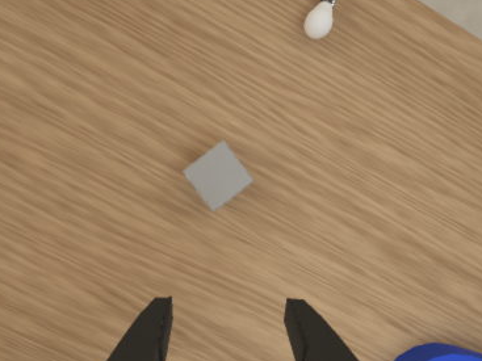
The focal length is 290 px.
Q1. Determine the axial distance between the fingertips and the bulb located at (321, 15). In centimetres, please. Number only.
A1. 12.6

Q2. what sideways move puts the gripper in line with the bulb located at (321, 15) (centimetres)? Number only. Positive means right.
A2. +7.1

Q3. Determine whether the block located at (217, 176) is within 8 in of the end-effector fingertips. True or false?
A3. True.

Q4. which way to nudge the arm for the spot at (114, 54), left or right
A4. left

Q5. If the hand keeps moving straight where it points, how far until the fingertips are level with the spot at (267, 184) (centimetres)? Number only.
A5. 9.6

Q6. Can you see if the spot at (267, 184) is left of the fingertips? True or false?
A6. False.

